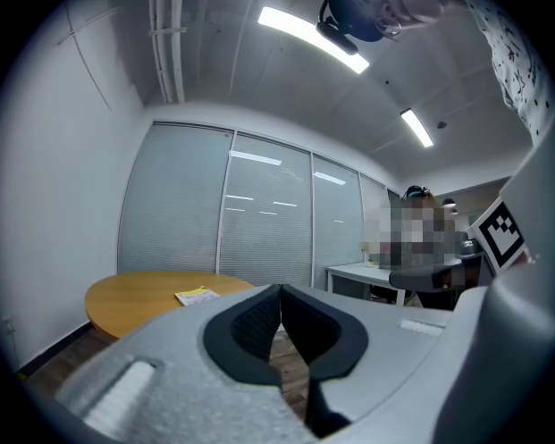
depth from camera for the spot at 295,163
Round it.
Estimated at 178 centimeters.
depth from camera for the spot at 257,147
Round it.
Estimated at 160 centimeters.
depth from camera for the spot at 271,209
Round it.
Estimated at 156 centimeters.
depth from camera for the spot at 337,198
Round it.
Estimated at 197 centimeters.
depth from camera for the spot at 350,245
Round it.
Estimated at 195 centimeters.
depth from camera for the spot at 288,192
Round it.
Estimated at 167 centimeters.
